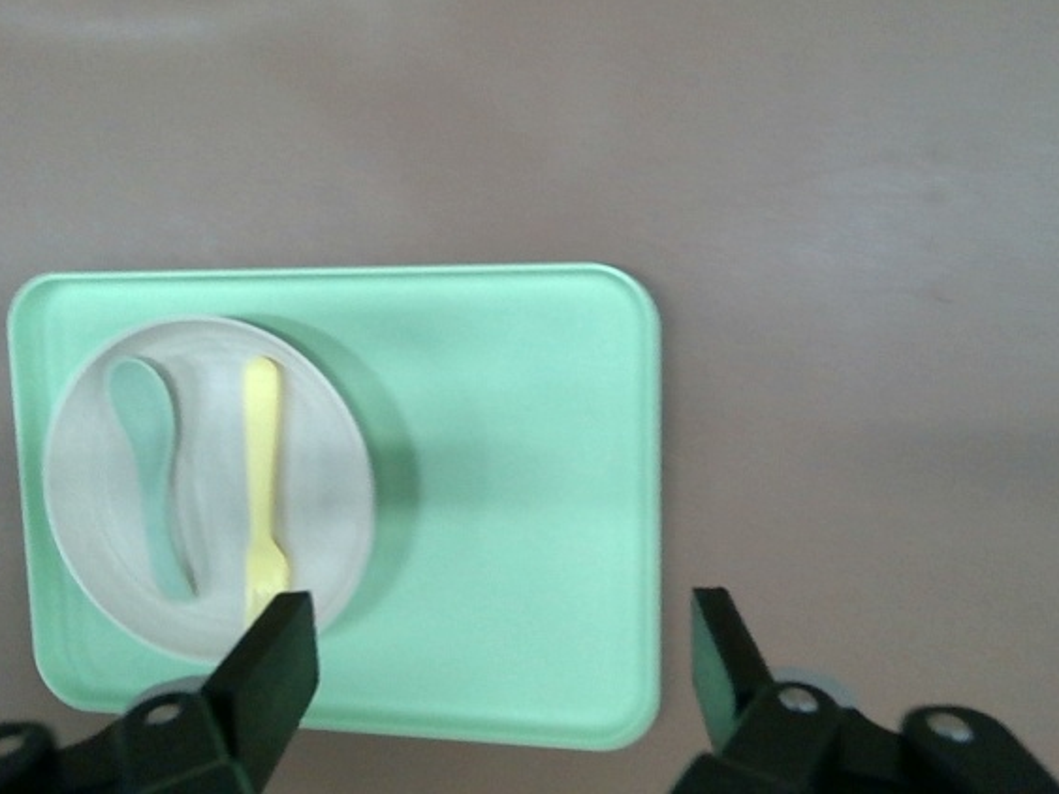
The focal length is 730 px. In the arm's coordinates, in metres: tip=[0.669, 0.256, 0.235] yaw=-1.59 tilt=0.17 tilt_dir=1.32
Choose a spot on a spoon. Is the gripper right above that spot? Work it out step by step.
Spoon: at (140, 394)
Going straight down, the gripper lands at: (597, 424)
Offset right in the image: about -0.254 m
Offset up in the image: about 0.016 m
Image right, in the arm's axes = (cos(yaw), sin(yaw)) = (cos(-1.59), sin(-1.59)) = (-0.019, -1.000)
Image up, in the arm's axes = (-sin(yaw), cos(yaw)) = (1.000, -0.019)
Move = offset right * image right + offset up * image up = -0.254 * (-0.019, -1.000) + 0.016 * (1.000, -0.019) = (0.021, 0.254) m
New position = tip + move = (0.669, 0.256) + (0.021, 0.254) = (0.690, 0.510) m
Length of the move = sqrt(0.021^2 + 0.254^2) = 0.255 m
Lined up (within 0.02 m)? 0.255 >= 0.02, so no
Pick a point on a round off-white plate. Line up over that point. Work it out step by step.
Round off-white plate: at (93, 493)
Going straight down, the gripper lands at: (597, 424)
Offset right in the image: about -0.294 m
Offset up in the image: about -0.045 m
Image right, in the arm's axes = (cos(yaw), sin(yaw)) = (cos(-1.59), sin(-1.59)) = (-0.019, -1.000)
Image up, in the arm's axes = (-sin(yaw), cos(yaw)) = (1.000, -0.019)
Move = offset right * image right + offset up * image up = -0.294 * (-0.019, -1.000) + (-0.045) * (1.000, -0.019) = (-0.039, 0.295) m
New position = tip + move = (0.669, 0.256) + (-0.039, 0.295) = (0.630, 0.551) m
Length of the move = sqrt((-0.039)^2 + 0.295^2) = 0.298 m
Lined up to begin with (within 0.02 m)? 0.298 >= 0.02, so no
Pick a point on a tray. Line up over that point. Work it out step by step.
Tray: at (499, 623)
Going straight down, the gripper lands at: (597, 424)
Offset right in the image: about -0.056 m
Offset up in the image: about -0.114 m
Image right, in the arm's axes = (cos(yaw), sin(yaw)) = (cos(-1.59), sin(-1.59)) = (-0.019, -1.000)
Image up, in the arm's axes = (-sin(yaw), cos(yaw)) = (1.000, -0.019)
Move = offset right * image right + offset up * image up = -0.056 * (-0.019, -1.000) + (-0.114) * (1.000, -0.019) = (-0.113, 0.058) m
New position = tip + move = (0.669, 0.256) + (-0.113, 0.058) = (0.556, 0.314) m
Length of the move = sqrt((-0.113)^2 + 0.058^2) = 0.127 m
Lined up to begin with (within 0.02 m)? 0.127 >= 0.02, so no
